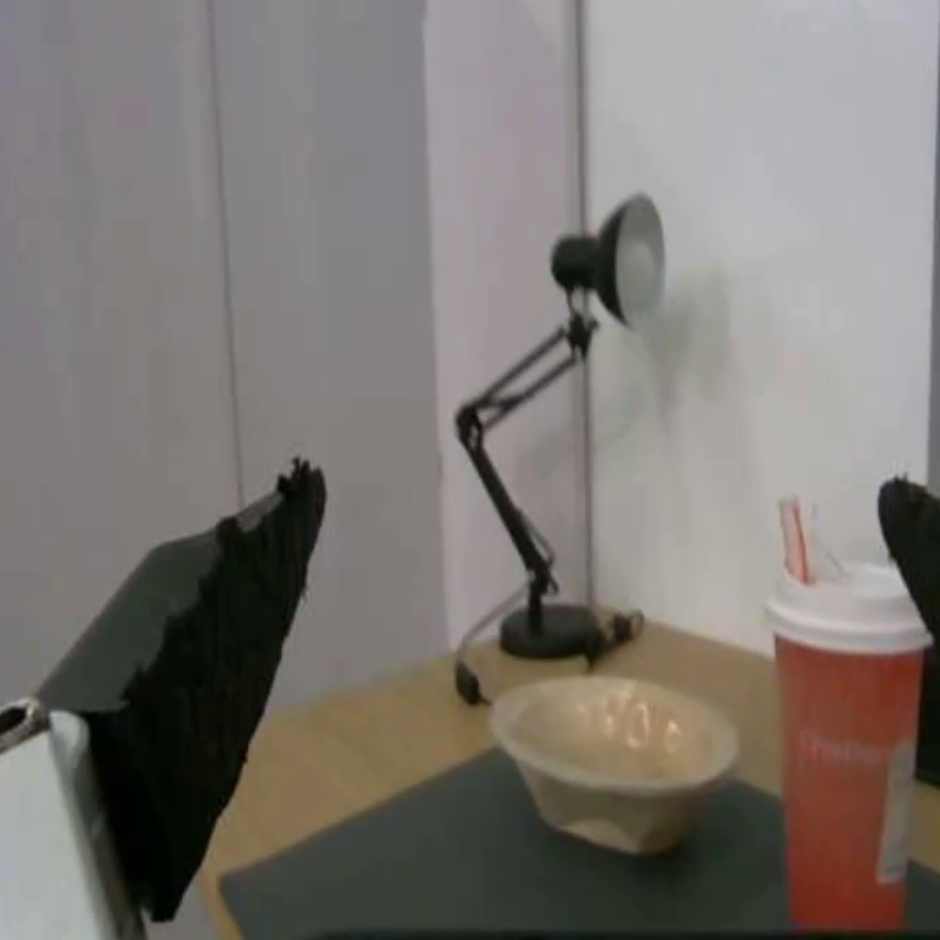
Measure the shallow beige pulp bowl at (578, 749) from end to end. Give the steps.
Real size ≈ 18.7 cm
Edge pixels: (492, 724), (712, 790)
Size in pixels = √((712 - 492)² + (790 - 724)²) = 230 px
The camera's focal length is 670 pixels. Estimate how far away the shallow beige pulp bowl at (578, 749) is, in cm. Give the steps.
Distance from the camera = focal length × real size / size in pixels = 670 × 18.7 / 230 = 54.5 cm
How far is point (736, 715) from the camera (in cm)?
74.0
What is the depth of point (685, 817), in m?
0.49
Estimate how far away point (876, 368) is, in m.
0.77
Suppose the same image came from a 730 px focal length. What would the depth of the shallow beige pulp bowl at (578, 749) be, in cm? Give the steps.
Distance from the camera = focal length × real size / size in pixels = 730 × 18.7 / 230 = 59.4 cm
